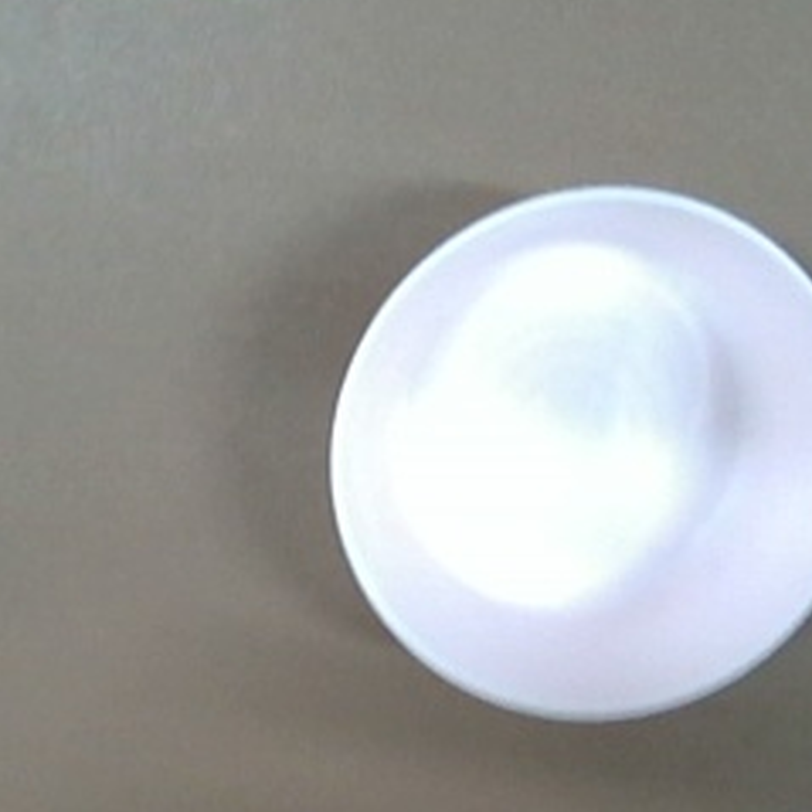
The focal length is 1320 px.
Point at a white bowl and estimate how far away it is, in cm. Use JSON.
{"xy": [599, 436], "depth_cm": 33.0}
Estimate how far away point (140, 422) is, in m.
0.34
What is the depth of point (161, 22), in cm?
30.8
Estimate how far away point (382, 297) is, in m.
0.33
